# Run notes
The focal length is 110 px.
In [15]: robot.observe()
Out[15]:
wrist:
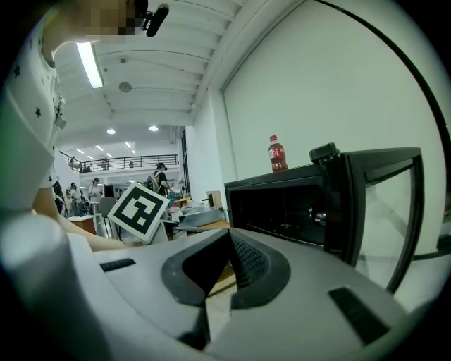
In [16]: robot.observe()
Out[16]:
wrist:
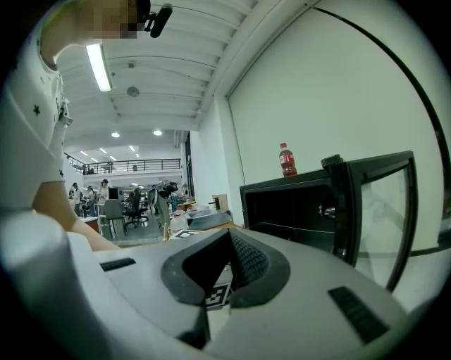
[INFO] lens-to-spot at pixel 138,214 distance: 2.47 meters
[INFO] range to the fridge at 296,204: 0.52 meters
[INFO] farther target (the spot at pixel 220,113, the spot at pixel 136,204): the spot at pixel 136,204
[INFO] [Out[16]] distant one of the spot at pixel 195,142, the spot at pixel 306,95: the spot at pixel 195,142
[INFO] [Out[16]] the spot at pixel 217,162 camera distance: 1.55 meters
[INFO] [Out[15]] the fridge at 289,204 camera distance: 0.49 meters
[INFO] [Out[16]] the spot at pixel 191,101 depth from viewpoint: 1.92 meters
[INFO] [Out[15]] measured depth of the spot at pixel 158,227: 0.12 meters
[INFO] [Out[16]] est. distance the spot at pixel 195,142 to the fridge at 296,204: 2.74 meters
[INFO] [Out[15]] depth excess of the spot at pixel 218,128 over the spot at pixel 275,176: 1.14 meters
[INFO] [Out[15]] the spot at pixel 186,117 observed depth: 2.28 meters
